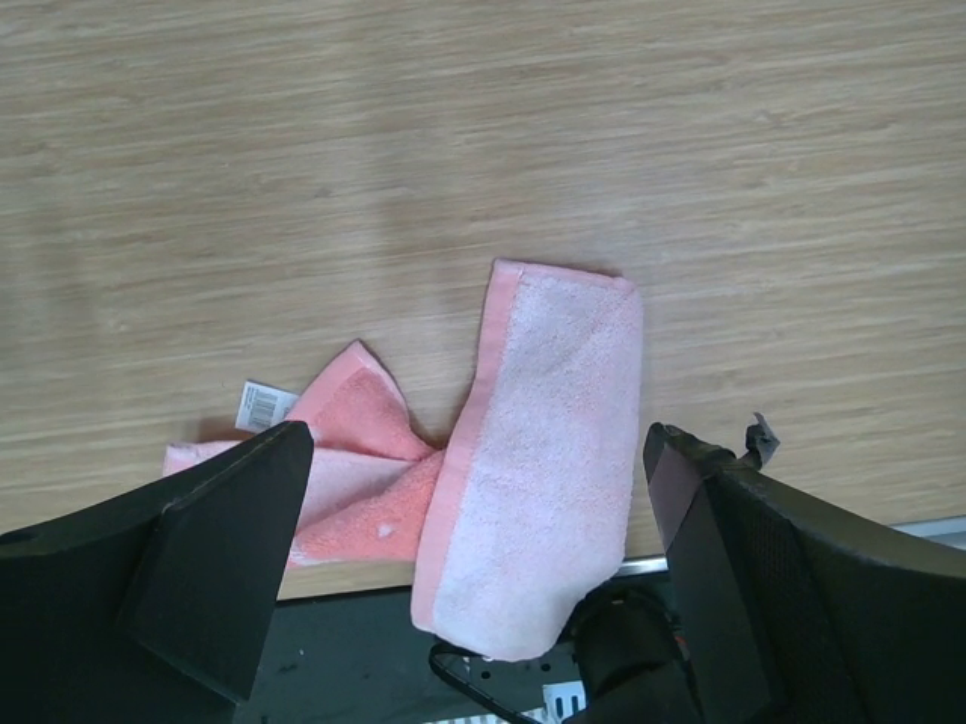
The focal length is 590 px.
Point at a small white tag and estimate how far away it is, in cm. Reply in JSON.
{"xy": [263, 408], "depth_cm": 34.3}
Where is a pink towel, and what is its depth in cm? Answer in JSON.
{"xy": [521, 531], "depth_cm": 32.1}
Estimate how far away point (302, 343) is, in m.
0.333
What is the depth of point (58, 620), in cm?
6.2
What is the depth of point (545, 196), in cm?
31.6
